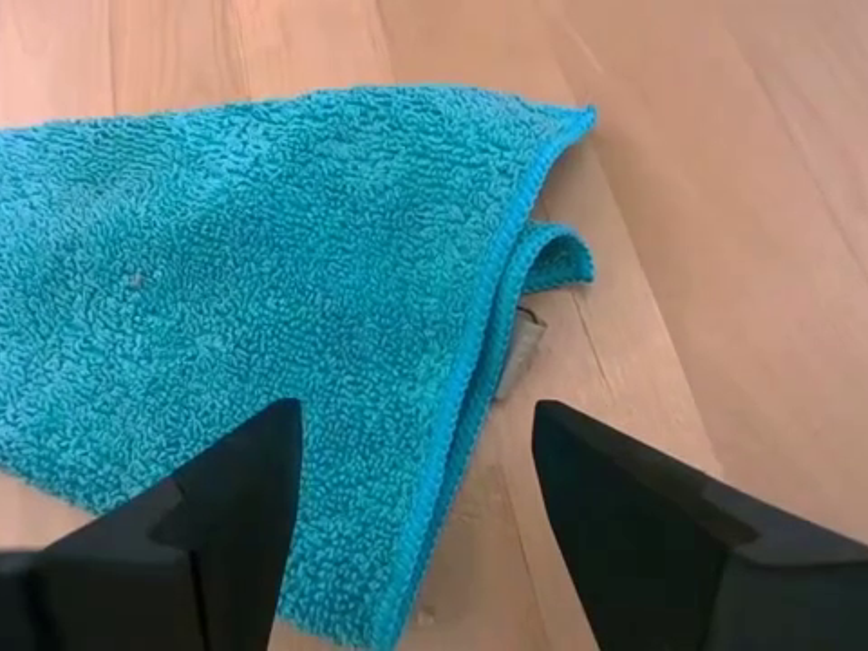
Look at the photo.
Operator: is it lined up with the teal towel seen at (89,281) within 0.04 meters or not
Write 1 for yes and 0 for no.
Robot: 0
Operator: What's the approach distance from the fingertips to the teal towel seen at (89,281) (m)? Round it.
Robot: 0.06 meters
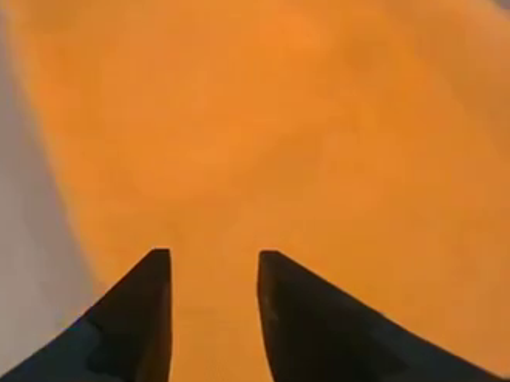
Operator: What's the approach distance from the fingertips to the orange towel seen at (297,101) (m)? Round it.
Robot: 0.12 meters
